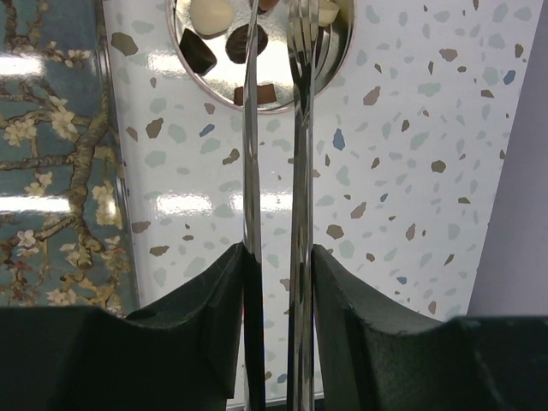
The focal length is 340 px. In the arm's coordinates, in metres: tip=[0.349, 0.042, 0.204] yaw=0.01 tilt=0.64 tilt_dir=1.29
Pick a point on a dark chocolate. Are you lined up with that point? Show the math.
Dark chocolate: at (199, 55)
Spot straight below the gripper: (239, 178)
Offset right in the picture ≈ -0.031 m
Offset up in the picture ≈ 0.111 m
Picture right, in the arm's axes = (cos(yaw), sin(yaw)) = (cos(0.01), sin(0.01)) = (1.000, 0.010)
Picture up, in the arm's axes = (-sin(yaw), cos(yaw)) = (-0.010, 1.000)
Move = offset right · picture right + offset up · picture up = -0.031 · (1.000, 0.010) + 0.111 · (-0.010, 1.000) = (-0.032, 0.111) m
Target = tip + move = (0.349, 0.042) + (-0.032, 0.111) = (0.317, 0.153) m
Distance to move = √((-0.032)² + 0.111²) = 0.116 m
Lined up (within 0.02 m)? 0.116 ≥ 0.02, so no
